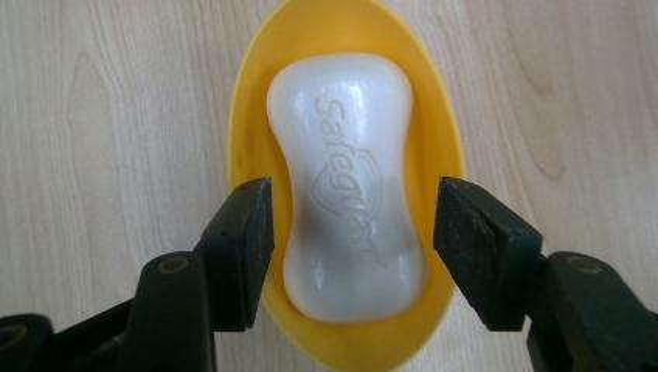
Operator: I'd like to know the distance between the white soap bar at pixel (346, 186) and the yellow dish at pixel (446, 146). Answer in cm. Leave out the unit.
Robot: 5.0
Operator: I'd like to know the distance between the spot at pixel (509, 273) and the spot at pixel (331, 42). Answer in cm. Leave out the unit.
Robot: 10.3
Operator: I'd like to know the distance between the spot at pixel (467, 78) and the spot at pixel (69, 323). Answer in cm. Leave out the unit.
Robot: 23.2
Operator: I'd like to know the distance between the spot at pixel (69, 244) and the spot at pixel (435, 112). Answer in cm. Leave out the unit.
Robot: 18.4
